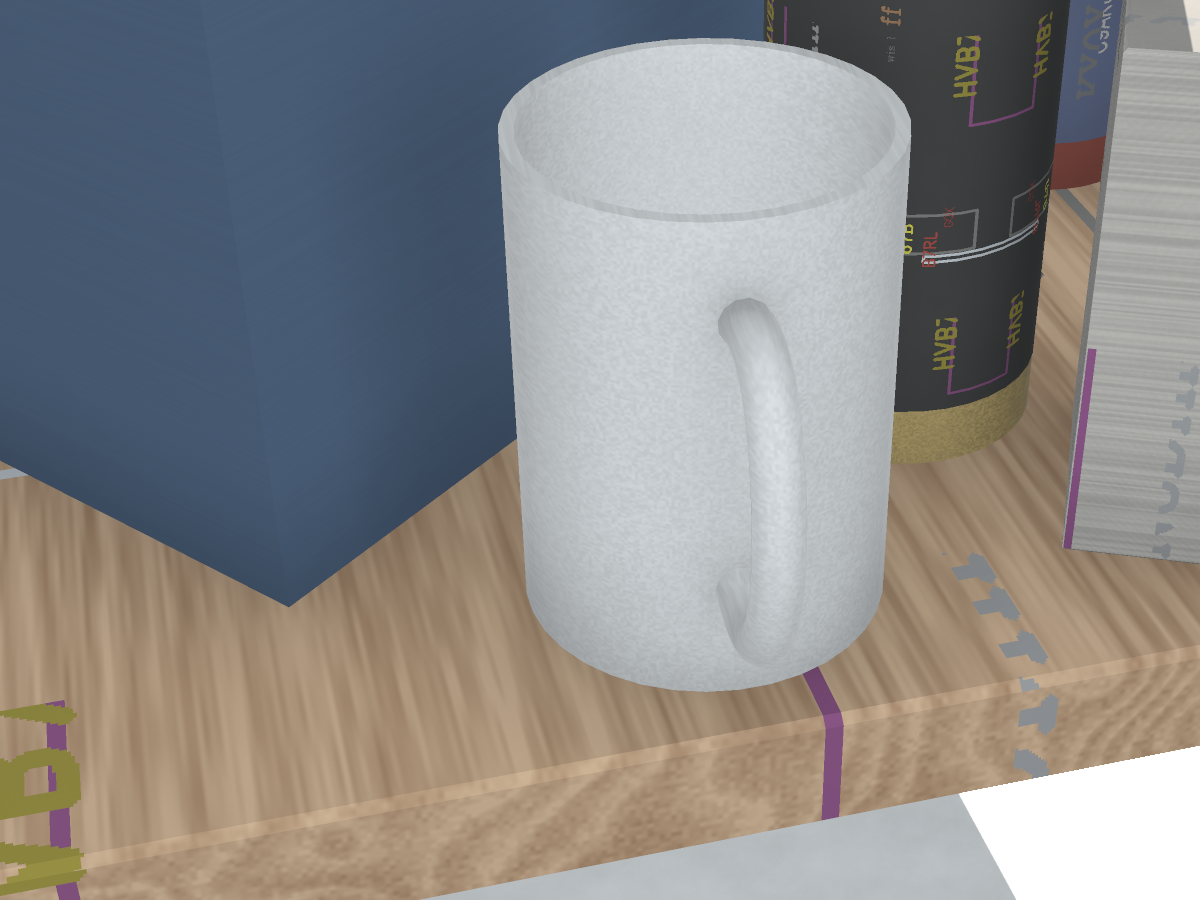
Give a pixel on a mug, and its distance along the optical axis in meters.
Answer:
(672, 338), 0.384 meters

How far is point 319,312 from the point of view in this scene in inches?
17.11

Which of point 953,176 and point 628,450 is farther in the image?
point 953,176

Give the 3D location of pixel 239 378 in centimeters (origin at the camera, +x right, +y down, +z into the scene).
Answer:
(-7.4, -1.5, 42.9)

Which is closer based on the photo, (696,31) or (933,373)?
(933,373)

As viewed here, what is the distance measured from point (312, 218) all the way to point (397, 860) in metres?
0.131

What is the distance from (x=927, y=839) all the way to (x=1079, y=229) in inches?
38.31

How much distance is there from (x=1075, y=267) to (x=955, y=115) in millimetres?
138

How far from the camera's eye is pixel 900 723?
43.0 centimetres

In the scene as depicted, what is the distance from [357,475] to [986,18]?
168mm

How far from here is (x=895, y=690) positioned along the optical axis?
17.00 inches

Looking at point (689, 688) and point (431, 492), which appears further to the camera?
point (431, 492)

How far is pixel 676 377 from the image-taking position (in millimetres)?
389

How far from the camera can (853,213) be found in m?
0.380

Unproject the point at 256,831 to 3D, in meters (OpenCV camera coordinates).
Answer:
(-0.067, 0.074, 0.405)

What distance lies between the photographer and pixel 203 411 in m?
0.443

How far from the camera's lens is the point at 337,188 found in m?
0.426

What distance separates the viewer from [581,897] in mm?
1458
